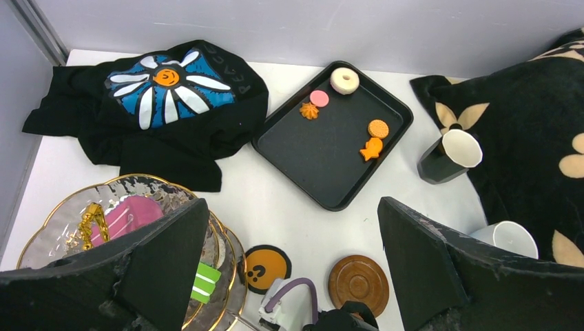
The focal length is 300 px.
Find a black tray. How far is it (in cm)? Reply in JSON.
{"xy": [310, 148], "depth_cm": 63.1}
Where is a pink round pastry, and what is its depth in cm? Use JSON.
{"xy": [319, 96], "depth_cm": 68.8}
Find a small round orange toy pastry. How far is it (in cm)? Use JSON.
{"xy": [378, 129], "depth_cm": 67.4}
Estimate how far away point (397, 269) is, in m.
0.123
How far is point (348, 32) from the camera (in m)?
0.655
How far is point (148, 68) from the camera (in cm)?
53.9
